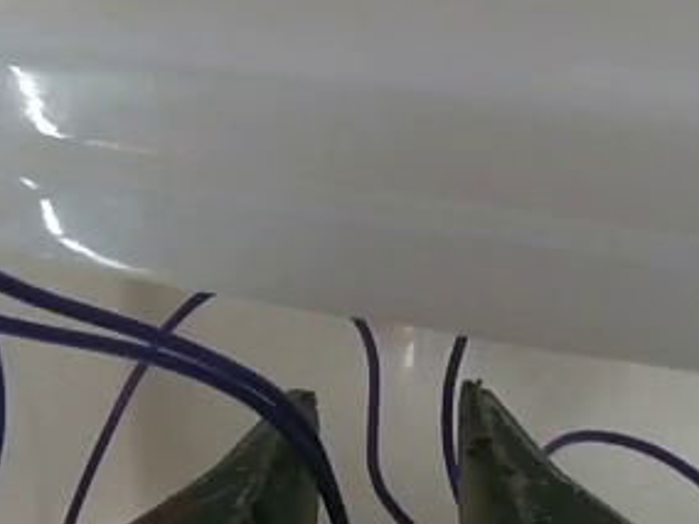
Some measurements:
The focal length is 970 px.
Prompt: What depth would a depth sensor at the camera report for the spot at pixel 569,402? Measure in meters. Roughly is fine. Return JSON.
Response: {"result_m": 0.16}

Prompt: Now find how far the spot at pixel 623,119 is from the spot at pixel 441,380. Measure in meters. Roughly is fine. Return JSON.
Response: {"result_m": 0.06}

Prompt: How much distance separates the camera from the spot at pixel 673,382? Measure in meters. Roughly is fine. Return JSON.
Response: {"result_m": 0.16}

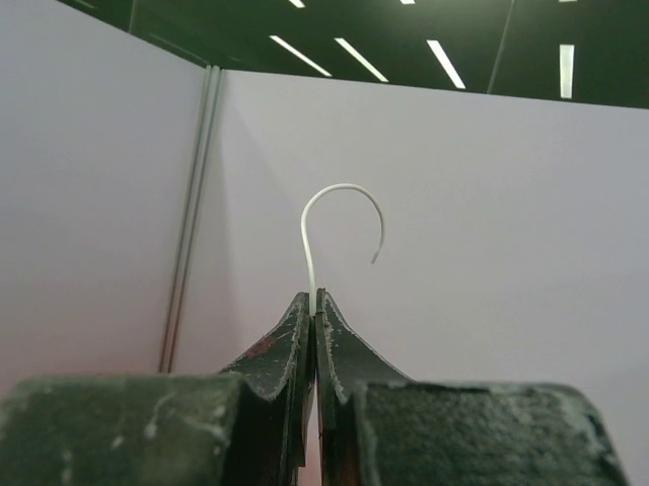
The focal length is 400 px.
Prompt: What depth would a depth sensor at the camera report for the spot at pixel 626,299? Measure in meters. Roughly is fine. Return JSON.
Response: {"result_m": 0.52}

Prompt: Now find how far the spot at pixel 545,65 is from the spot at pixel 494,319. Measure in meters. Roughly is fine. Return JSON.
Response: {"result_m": 2.85}

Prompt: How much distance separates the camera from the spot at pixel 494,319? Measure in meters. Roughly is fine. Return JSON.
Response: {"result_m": 0.61}

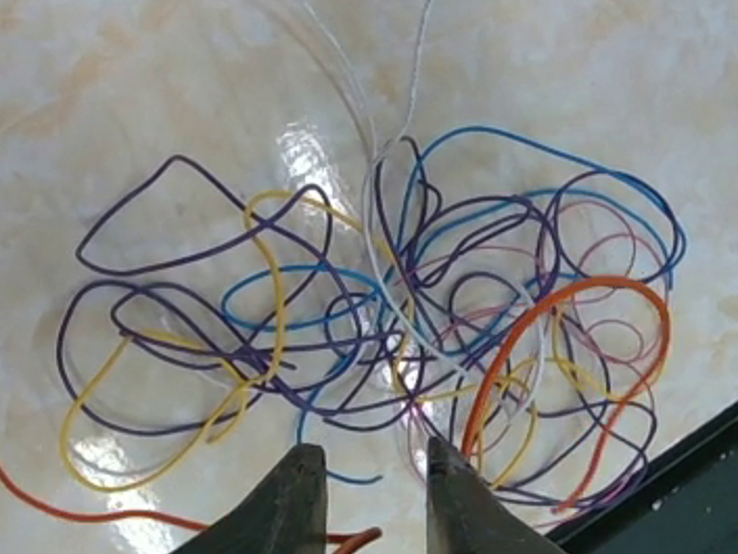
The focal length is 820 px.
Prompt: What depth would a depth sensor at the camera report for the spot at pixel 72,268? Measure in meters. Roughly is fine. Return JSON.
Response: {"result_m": 0.28}

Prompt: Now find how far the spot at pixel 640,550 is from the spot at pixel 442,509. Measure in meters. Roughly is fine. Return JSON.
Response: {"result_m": 0.32}

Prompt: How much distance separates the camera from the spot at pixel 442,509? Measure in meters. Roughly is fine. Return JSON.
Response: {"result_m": 0.11}

